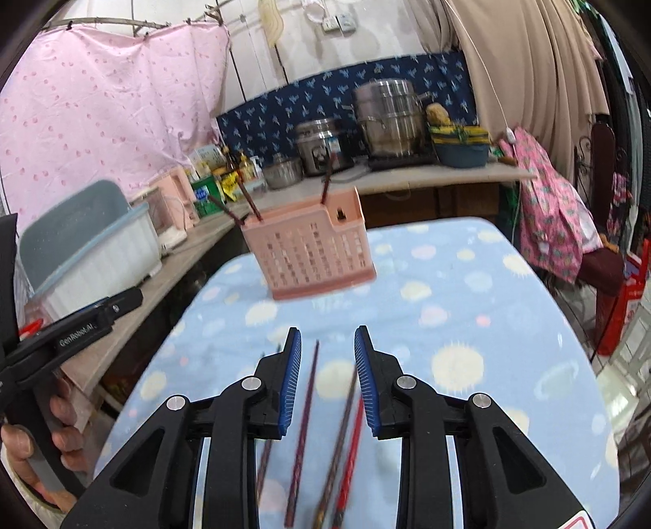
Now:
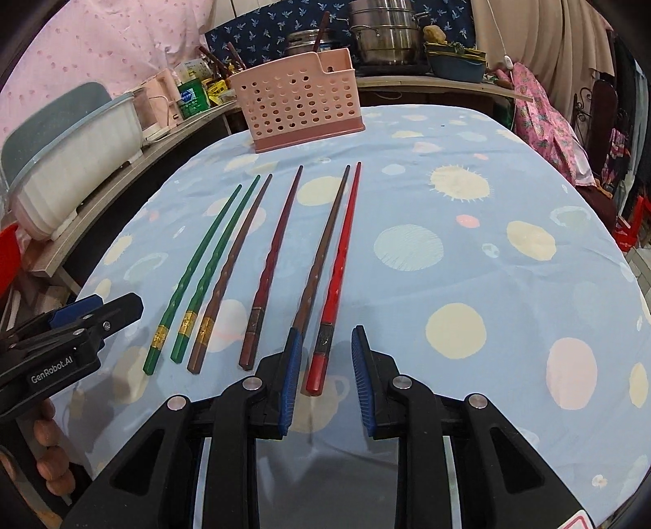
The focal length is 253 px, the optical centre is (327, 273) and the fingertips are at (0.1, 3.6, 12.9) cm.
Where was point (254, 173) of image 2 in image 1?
[275, 338]
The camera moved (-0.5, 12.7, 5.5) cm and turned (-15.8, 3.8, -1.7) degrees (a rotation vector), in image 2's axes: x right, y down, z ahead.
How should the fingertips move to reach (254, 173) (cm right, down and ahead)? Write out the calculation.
Match in image 1: (275, 338)
Lens distortion: too large to triangulate
Estimated depth ≈ 31.0 cm
Right of the camera ≈ -9.8 cm
Down from the camera ≈ -13.4 cm
From the fingertips = (right, down, depth) − fingertips = (-9.8, -13.4, 31.0) − (0.1, 3.6, 12.9) = (-9.9, -17.0, 18.1) cm
Would closing now pinch that exact spot? no
